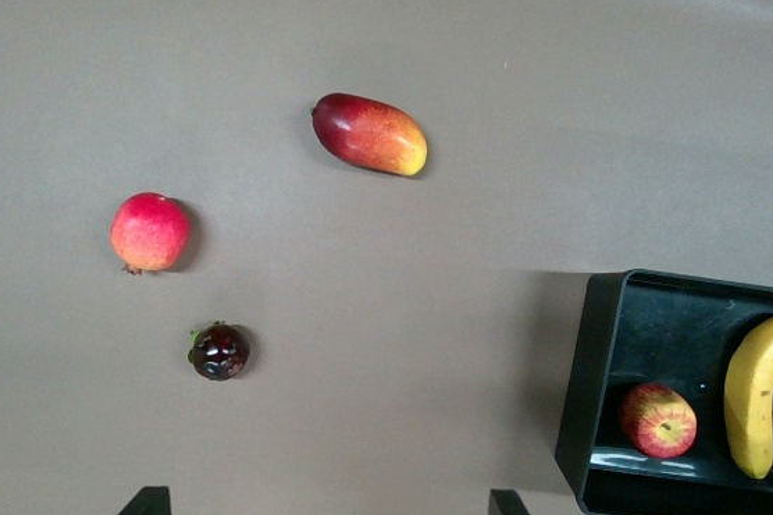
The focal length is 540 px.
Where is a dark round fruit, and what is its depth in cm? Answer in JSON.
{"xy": [221, 350], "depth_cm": 56.1}
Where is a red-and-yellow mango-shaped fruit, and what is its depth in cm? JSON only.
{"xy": [366, 132], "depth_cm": 51.9}
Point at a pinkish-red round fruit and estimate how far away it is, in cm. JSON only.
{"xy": [150, 224], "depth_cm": 52.4}
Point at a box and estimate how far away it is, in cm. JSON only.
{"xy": [654, 327], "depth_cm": 59.6}
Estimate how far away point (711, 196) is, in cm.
57.7
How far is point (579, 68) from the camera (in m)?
0.561
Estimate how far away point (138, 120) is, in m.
0.576
